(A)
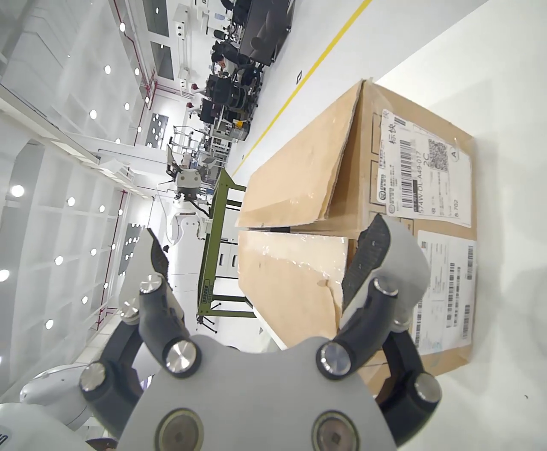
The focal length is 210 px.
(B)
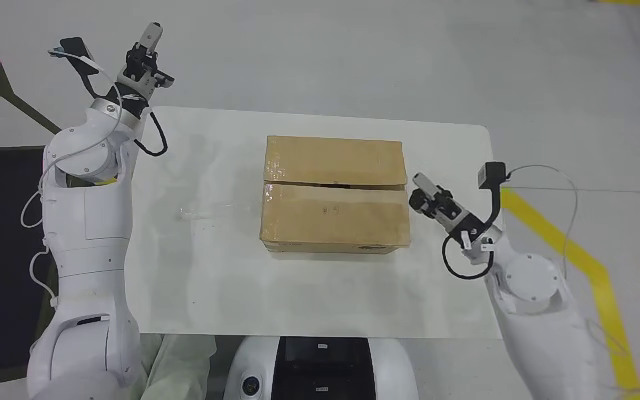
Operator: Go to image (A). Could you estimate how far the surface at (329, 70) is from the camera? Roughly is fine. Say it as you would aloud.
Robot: One hundred sixty-seven centimetres
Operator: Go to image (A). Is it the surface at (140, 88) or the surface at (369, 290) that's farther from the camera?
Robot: The surface at (140, 88)
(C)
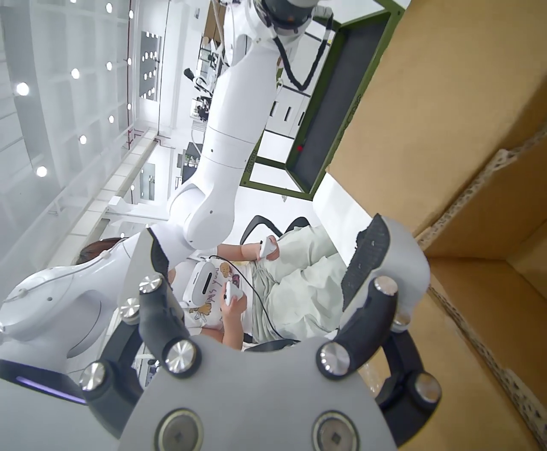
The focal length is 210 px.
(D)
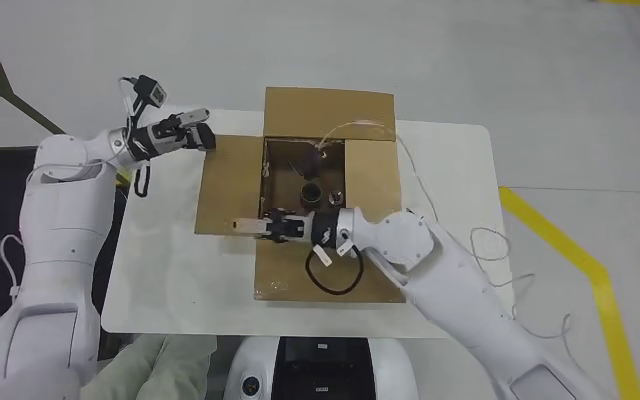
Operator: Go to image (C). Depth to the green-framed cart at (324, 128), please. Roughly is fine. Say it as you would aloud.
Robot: Eighty-seven centimetres
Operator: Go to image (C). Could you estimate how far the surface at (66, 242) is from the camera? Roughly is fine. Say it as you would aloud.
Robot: Four hundred eight centimetres
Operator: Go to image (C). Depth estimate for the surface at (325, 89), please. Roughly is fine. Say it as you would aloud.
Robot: Ninety-two centimetres
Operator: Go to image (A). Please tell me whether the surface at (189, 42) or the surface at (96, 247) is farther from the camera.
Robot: The surface at (96, 247)
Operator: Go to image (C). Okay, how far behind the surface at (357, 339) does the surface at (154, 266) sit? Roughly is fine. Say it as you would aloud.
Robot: Three centimetres
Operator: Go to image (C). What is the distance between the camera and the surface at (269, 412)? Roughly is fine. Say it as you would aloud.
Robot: Five centimetres
